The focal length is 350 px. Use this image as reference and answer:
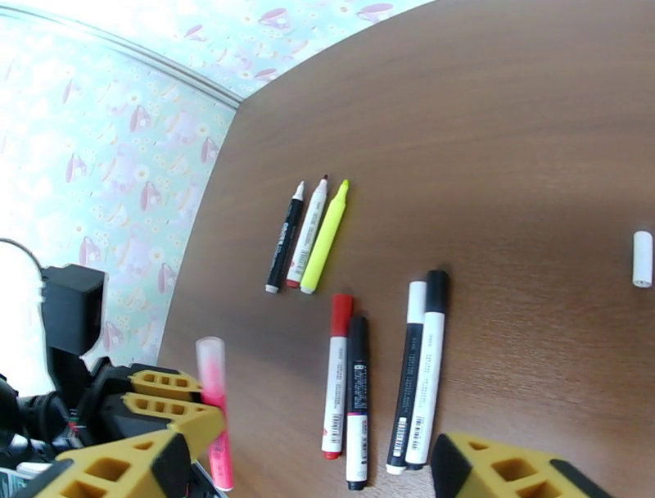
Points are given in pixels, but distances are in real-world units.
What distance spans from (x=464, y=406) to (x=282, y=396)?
196mm

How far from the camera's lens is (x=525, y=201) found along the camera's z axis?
21.1 cm

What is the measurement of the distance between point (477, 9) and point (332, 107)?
248mm

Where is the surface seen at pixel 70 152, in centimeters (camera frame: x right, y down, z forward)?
(-52.9, -25.7, 54.6)

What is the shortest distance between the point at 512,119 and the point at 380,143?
0.148 meters

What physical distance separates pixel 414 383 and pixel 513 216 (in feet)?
0.458

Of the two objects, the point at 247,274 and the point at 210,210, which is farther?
the point at 210,210

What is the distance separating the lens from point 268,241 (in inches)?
17.47

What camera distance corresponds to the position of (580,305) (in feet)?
0.543

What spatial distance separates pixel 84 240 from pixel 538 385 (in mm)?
767

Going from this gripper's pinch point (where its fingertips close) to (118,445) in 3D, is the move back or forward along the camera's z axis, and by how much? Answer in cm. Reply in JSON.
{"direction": "back", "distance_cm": 1.9}

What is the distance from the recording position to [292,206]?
401 millimetres

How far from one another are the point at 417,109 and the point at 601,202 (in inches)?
8.30

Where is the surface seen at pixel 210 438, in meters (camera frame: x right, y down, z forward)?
(-0.068, 0.103, 0.191)

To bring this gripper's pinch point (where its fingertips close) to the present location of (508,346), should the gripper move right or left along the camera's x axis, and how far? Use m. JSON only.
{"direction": "right", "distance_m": 0.122}

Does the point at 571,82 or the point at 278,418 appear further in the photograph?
the point at 278,418

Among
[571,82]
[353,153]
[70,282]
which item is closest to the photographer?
[70,282]

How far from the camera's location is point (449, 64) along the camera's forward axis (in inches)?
11.61

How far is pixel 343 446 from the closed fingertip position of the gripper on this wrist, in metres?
0.203

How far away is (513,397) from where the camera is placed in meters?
0.183

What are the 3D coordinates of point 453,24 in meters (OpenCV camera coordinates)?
(0.162, -0.299, 0.302)

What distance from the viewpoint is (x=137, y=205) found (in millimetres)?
665

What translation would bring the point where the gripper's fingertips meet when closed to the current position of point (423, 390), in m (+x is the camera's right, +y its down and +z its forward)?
(0.069, 0.031, 0.129)

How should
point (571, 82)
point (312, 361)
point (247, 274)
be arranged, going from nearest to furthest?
1. point (571, 82)
2. point (312, 361)
3. point (247, 274)

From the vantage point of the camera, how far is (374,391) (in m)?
0.264

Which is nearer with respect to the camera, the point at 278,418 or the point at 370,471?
the point at 370,471

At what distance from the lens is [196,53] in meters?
0.613
